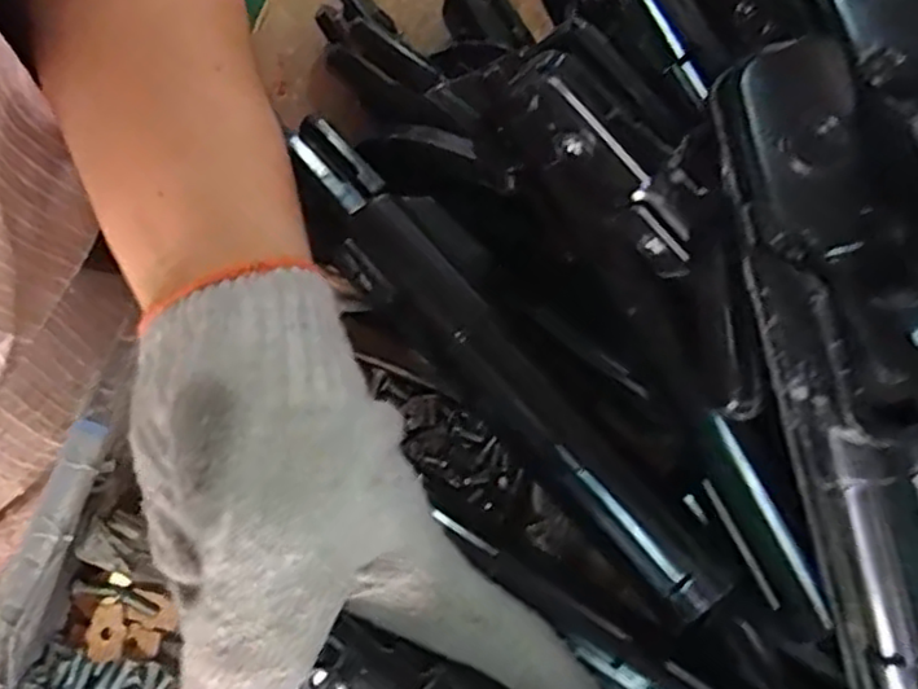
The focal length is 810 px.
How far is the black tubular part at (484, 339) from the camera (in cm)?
24.6
